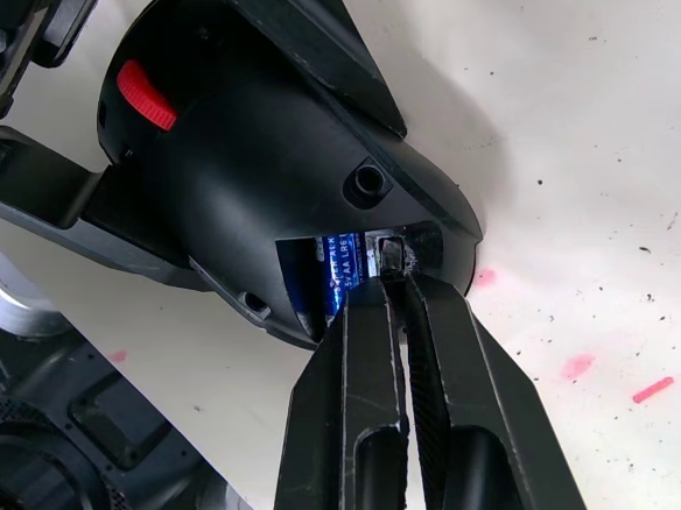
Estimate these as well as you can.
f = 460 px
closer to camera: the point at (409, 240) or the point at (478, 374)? Of the point at (409, 240) and the point at (478, 374), the one in front from the camera's view is the point at (478, 374).
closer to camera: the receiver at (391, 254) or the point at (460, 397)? Of the receiver at (391, 254) and the point at (460, 397), the one in front from the camera's view is the point at (460, 397).
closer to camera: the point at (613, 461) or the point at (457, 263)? Of the point at (613, 461) and the point at (457, 263), the one in front from the camera's view is the point at (457, 263).
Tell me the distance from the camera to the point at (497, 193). From the lens, the point at (497, 193) is about 0.120 m away.
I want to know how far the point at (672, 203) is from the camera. The point at (672, 203) lies at roughly 0.110 m from the camera.
